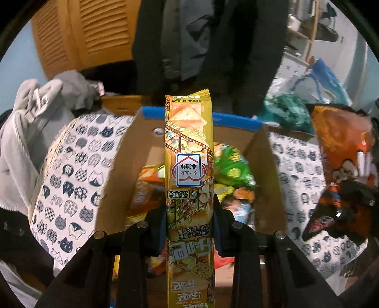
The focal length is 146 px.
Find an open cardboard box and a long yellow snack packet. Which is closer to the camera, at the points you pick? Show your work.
Open cardboard box: at (123, 170), depth ≈ 20.1 cm
Long yellow snack packet: at (189, 151), depth ≈ 10.4 cm
Comparison: 10.4 < 20.1
Closer to the camera: long yellow snack packet
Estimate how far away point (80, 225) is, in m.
0.225
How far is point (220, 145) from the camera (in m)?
0.263
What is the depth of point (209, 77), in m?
0.488
